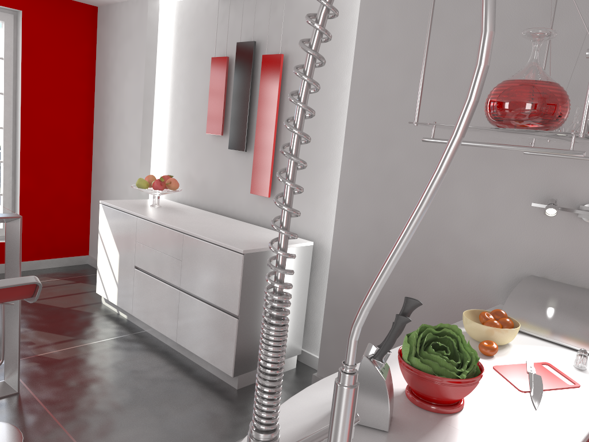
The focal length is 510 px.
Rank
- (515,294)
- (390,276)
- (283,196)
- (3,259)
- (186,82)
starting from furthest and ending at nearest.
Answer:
1. (3,259)
2. (186,82)
3. (390,276)
4. (515,294)
5. (283,196)

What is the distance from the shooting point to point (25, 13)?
4560 mm

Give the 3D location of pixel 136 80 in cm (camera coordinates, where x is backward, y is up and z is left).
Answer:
(-457, 126, 141)

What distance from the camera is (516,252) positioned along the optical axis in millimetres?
2331

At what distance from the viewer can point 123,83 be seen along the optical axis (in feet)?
15.5

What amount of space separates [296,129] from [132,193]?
442 centimetres

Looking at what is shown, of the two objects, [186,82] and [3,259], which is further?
[3,259]

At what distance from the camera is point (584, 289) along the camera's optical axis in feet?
6.94

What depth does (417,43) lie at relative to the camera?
8.62ft

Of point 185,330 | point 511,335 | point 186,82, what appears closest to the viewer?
point 511,335

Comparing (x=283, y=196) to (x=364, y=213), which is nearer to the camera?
(x=283, y=196)

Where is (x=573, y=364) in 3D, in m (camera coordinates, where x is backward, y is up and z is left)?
(-1.77, -0.50, -0.97)

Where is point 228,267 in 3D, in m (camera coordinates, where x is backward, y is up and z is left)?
(-3.04, -0.28, 0.40)

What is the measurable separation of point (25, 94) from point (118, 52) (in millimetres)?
933

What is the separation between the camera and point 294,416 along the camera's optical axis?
126 centimetres

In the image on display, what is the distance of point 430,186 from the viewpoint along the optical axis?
47 centimetres

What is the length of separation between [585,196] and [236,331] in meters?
1.95

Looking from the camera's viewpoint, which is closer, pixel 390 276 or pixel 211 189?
pixel 390 276

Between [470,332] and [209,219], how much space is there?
2354mm

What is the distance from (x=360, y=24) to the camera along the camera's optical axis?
286 cm

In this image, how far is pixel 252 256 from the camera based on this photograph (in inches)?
118

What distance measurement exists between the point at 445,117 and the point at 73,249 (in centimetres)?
418

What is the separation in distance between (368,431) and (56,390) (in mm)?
2316
